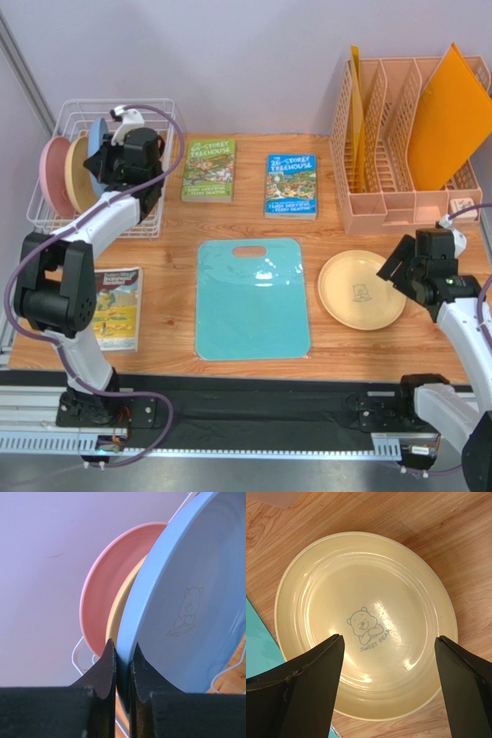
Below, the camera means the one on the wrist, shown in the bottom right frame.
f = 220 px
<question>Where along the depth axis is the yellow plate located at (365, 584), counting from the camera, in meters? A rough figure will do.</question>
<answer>0.24</answer>
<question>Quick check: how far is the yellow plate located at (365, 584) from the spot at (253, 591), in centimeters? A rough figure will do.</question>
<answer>16</answer>
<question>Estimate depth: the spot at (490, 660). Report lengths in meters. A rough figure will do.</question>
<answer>0.21</answer>
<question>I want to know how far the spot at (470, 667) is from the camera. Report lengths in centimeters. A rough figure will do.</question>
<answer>8</answer>
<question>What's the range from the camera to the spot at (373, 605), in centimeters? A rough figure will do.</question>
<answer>24</answer>
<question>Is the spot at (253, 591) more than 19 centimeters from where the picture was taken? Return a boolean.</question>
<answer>true</answer>
